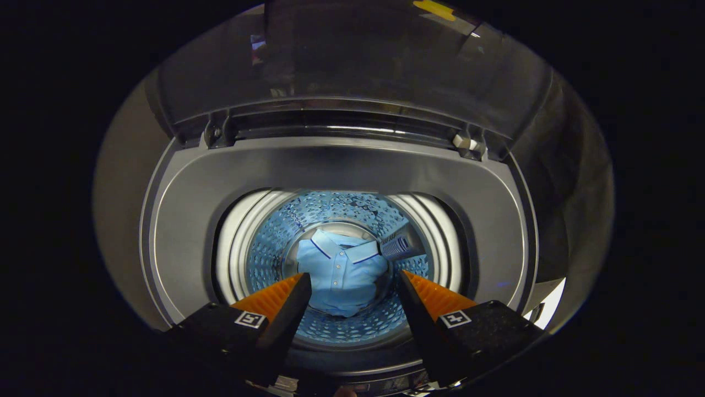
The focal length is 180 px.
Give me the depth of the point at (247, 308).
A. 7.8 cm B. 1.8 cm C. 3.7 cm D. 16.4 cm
A. 7.8 cm

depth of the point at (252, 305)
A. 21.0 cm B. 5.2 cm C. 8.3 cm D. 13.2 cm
C. 8.3 cm

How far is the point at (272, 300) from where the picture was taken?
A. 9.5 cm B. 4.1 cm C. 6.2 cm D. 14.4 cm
A. 9.5 cm

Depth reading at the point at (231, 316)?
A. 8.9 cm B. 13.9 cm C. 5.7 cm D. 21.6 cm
C. 5.7 cm

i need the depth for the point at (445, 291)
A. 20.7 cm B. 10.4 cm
B. 10.4 cm

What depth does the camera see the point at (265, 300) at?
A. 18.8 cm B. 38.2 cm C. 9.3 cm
C. 9.3 cm

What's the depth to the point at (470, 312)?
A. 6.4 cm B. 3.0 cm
A. 6.4 cm

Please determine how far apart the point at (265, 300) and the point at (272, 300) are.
0.5 cm

